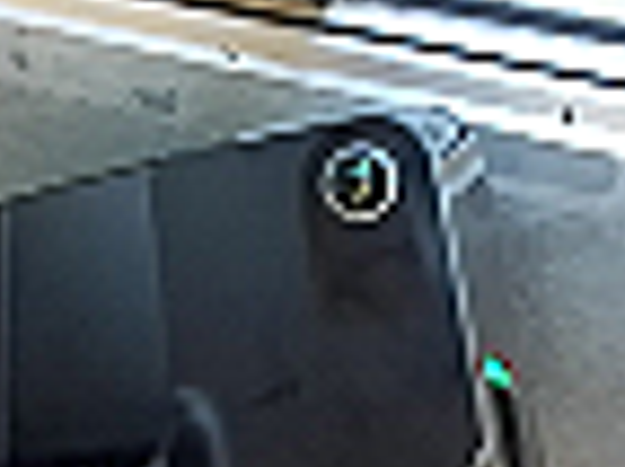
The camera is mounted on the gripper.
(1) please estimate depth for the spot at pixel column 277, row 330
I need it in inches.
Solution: 22.3 inches
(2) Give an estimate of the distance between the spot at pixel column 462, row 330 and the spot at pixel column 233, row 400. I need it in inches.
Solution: 6.9 inches
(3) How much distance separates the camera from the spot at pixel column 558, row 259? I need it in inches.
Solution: 30.1 inches
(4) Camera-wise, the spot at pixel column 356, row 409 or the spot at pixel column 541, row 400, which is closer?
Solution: The spot at pixel column 356, row 409
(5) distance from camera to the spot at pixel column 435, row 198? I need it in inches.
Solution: 21.0 inches
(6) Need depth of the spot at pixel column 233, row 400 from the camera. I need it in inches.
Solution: 22.6 inches
